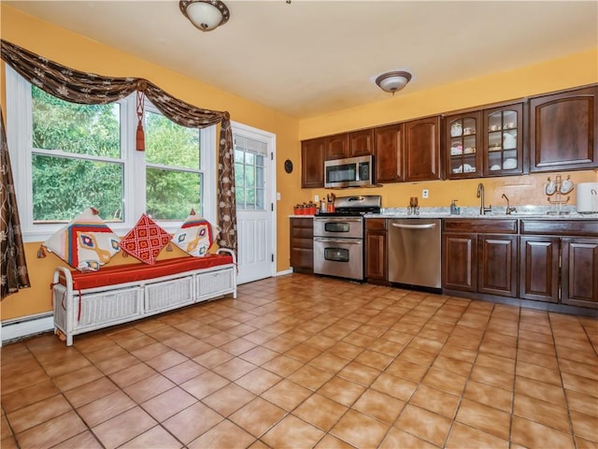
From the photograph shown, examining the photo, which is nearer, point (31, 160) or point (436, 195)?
point (31, 160)

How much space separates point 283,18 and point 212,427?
2840 mm

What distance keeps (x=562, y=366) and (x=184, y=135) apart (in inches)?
155

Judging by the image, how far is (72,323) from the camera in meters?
2.24

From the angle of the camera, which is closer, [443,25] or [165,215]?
[443,25]

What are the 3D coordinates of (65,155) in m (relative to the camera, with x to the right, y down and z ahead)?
(-2.02, -0.60, 2.61)

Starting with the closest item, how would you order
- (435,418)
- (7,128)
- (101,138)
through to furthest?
(435,418) < (7,128) < (101,138)

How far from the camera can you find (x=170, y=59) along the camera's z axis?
122 inches

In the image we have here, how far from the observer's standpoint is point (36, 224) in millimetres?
2457

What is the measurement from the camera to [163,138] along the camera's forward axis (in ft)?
10.9

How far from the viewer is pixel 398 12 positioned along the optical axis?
2398mm

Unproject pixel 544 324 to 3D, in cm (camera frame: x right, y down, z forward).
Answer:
(213, 86, 261)

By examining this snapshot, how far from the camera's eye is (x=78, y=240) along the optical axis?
246cm

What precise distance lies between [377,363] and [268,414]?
82 centimetres

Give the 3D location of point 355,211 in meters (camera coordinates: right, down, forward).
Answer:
(0.87, -0.19, 4.62)

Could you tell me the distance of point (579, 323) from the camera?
2629 millimetres

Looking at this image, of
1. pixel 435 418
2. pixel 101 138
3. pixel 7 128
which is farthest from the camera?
pixel 101 138

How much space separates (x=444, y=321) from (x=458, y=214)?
1.59m

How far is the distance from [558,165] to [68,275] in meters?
4.56

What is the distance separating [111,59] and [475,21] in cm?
328

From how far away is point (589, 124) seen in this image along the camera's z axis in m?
2.95

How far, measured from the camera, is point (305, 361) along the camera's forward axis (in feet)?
6.49
